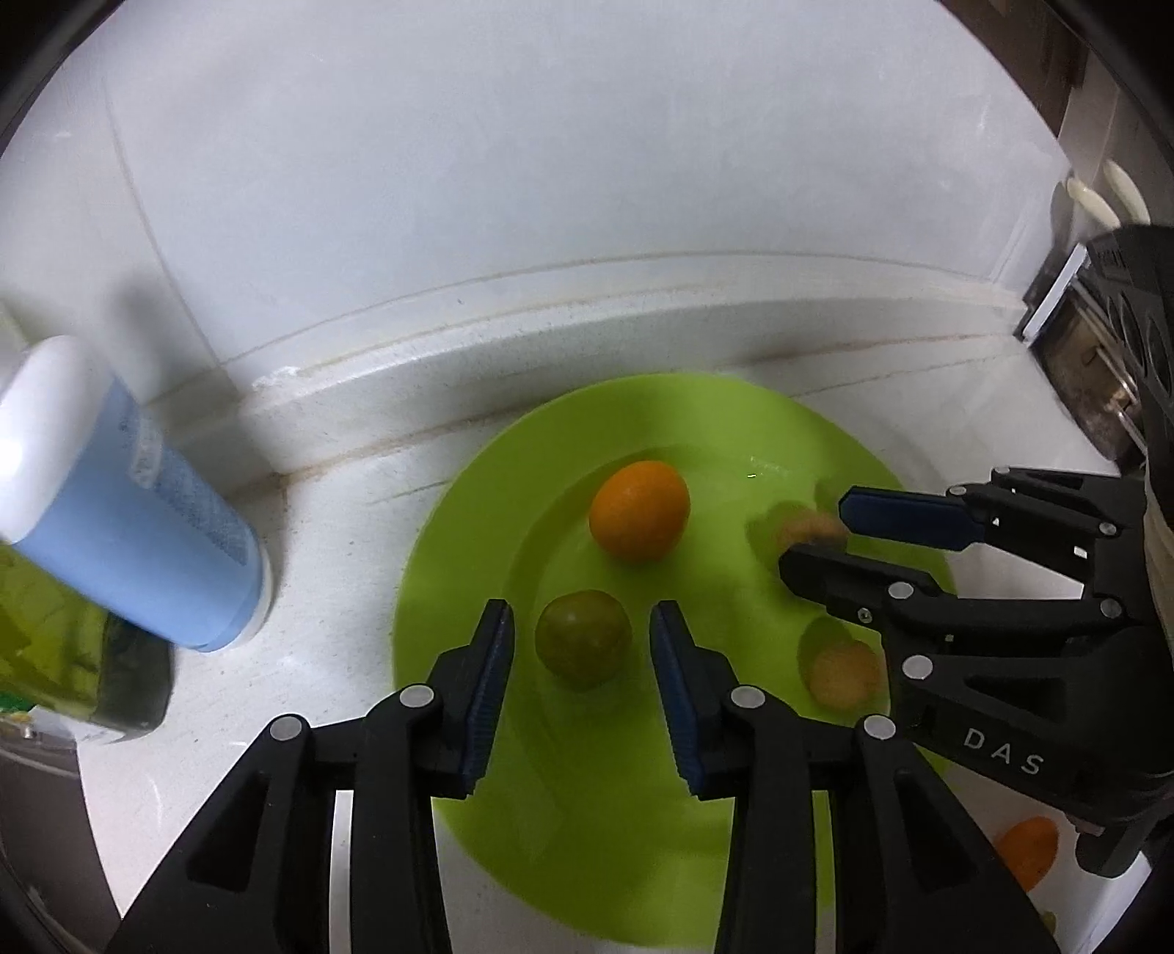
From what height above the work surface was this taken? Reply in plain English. The camera is at 15.6 centimeters.
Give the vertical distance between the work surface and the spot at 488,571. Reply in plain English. Its height is 1.6 centimeters.
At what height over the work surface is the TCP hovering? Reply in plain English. I'd estimate 2.6 centimeters.
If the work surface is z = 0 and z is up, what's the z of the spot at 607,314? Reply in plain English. It's 4.3 centimeters up.
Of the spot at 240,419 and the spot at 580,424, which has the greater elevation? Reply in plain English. It's the spot at 240,419.
